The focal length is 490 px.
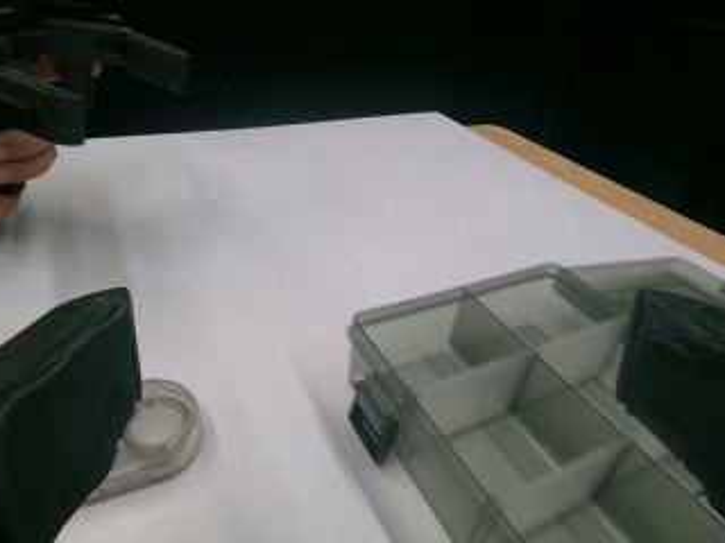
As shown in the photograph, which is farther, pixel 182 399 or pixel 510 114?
pixel 510 114

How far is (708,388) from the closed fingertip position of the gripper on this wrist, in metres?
0.063

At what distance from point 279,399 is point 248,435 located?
0.024 m

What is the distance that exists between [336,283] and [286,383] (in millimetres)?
88

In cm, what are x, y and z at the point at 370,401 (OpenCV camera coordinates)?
(0.3, 5.3, 20.1)

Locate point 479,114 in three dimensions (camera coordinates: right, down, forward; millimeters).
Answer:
(297, -404, 1279)

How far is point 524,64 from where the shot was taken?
1.309 metres

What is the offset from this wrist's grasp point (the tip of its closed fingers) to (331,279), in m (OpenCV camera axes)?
(-0.022, -0.001, 0.201)

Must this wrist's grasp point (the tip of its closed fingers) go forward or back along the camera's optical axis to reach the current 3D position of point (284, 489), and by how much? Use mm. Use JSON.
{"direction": "forward", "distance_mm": 80}

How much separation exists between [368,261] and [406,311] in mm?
107

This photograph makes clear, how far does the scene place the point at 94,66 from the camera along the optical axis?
0.904 feet

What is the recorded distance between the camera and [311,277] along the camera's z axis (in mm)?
313

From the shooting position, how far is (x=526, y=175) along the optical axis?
48.7 cm

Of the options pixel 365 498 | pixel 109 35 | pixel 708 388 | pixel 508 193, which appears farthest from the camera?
pixel 508 193

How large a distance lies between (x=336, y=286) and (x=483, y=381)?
126mm

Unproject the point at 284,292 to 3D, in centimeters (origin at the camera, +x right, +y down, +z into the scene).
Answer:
(-4.8, 1.3, 29.7)

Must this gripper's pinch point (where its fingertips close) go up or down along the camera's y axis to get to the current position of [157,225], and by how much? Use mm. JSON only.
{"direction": "up", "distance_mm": 40}

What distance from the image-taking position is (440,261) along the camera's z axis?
0.345m

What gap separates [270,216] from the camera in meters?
0.371

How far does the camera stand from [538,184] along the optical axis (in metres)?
0.472

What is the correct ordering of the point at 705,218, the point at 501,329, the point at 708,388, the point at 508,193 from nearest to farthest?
the point at 708,388 < the point at 501,329 < the point at 508,193 < the point at 705,218

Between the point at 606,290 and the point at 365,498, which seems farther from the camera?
the point at 606,290

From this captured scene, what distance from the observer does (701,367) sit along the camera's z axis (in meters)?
0.070

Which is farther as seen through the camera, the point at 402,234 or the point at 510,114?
the point at 510,114

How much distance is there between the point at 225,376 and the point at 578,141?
136.8 cm

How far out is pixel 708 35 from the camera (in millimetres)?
1122

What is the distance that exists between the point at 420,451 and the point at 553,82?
1.368 m
